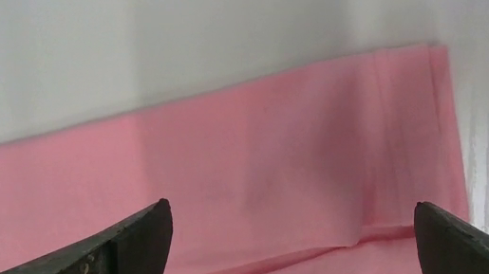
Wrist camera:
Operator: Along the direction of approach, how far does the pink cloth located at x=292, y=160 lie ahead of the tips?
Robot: Around 0.054 m
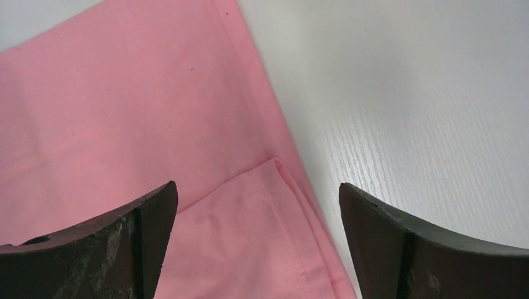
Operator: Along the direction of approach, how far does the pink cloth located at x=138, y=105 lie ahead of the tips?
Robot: Around 0.099 m
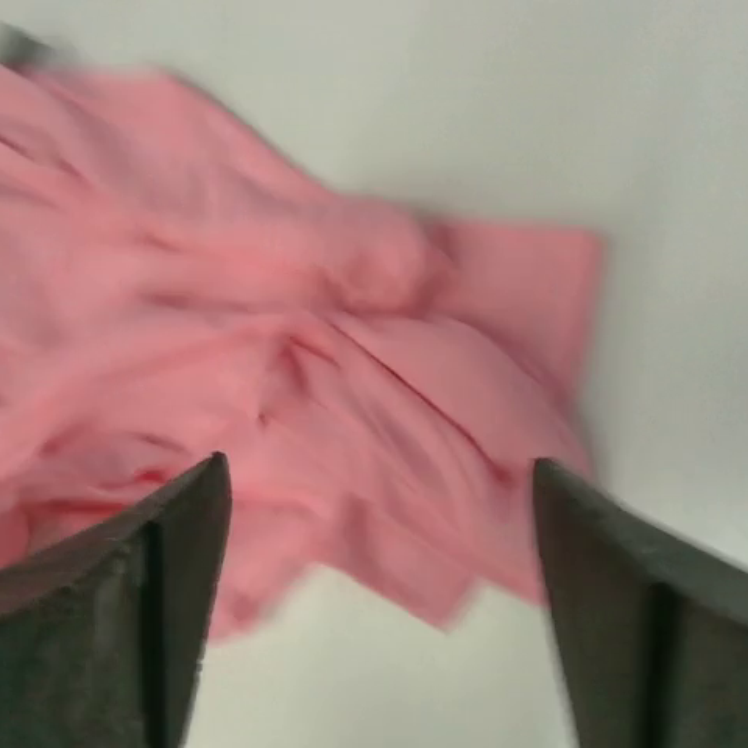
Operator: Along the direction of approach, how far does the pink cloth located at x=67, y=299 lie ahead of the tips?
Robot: Around 0.162 m
